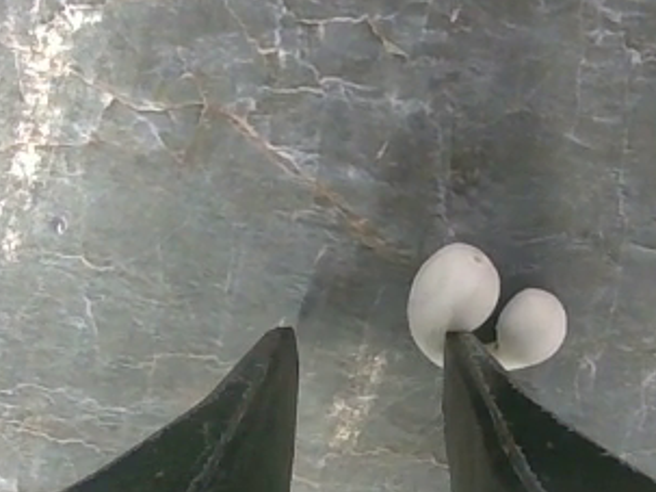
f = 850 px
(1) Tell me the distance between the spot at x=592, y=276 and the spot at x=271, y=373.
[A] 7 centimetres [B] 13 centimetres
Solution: A
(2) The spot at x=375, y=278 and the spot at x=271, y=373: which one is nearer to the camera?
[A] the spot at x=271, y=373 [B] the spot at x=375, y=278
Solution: A
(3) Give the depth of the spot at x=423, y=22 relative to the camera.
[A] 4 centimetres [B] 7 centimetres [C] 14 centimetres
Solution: C
